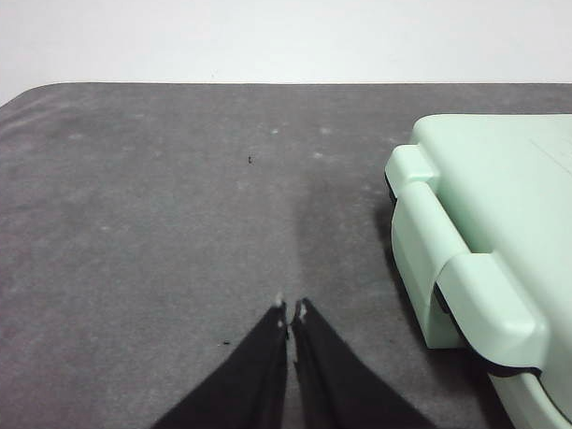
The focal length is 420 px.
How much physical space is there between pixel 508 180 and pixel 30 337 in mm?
297

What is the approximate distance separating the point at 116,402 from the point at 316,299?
0.131m

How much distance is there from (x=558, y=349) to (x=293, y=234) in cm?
21.3

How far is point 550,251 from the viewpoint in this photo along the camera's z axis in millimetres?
191

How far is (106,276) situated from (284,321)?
229mm

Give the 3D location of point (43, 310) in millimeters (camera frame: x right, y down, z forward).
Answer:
(-155, 62, 276)

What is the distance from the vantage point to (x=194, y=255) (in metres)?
0.323

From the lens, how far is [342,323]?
26.7 cm

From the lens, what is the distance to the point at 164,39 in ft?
2.125

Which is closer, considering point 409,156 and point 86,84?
point 409,156

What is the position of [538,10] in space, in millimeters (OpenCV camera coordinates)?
(388, -313, 645)

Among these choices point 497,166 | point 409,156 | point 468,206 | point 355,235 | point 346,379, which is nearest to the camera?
point 346,379

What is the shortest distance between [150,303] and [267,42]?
0.499m

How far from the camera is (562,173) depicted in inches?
9.90

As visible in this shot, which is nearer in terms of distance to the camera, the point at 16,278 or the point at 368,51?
the point at 16,278

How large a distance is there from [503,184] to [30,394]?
282 millimetres

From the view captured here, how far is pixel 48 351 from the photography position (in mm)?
250

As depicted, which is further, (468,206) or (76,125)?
(76,125)

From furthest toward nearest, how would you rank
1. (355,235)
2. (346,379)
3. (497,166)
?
(355,235) → (497,166) → (346,379)

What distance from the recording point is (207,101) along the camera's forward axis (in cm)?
61.4

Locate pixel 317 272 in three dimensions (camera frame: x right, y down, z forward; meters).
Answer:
(0.023, 0.042, 0.308)

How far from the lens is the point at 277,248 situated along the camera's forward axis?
0.331 m

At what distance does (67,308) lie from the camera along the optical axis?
27.8 cm
